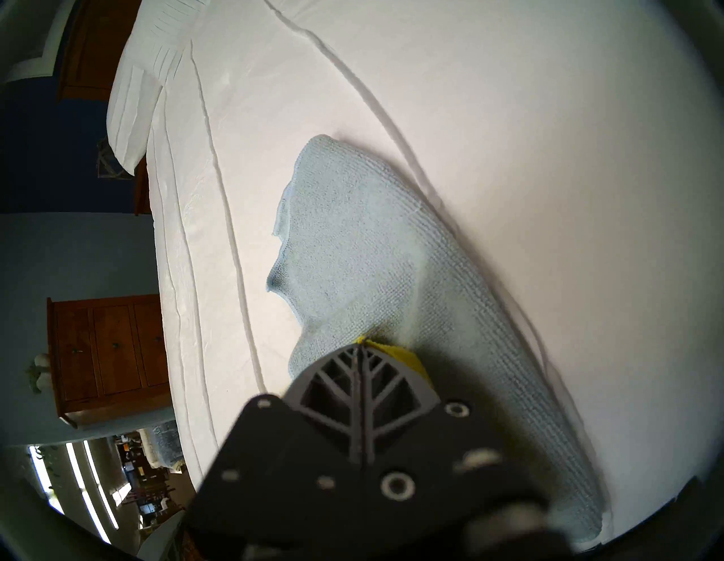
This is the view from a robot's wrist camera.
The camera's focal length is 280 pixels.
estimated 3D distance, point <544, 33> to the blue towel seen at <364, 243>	5.6 in
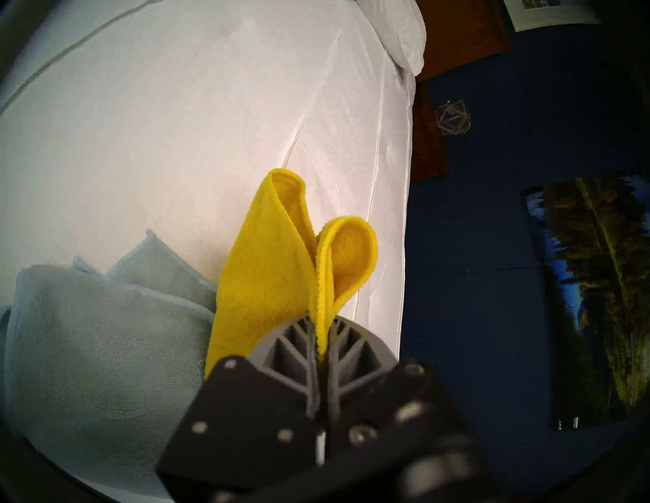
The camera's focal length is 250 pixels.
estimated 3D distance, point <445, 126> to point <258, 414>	76.1 in
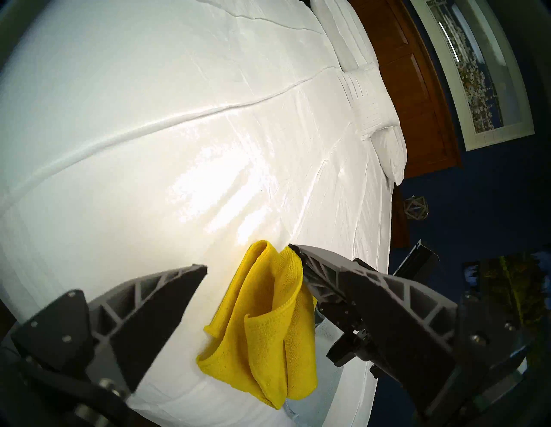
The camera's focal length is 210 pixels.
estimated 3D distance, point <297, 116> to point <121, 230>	17.7 in
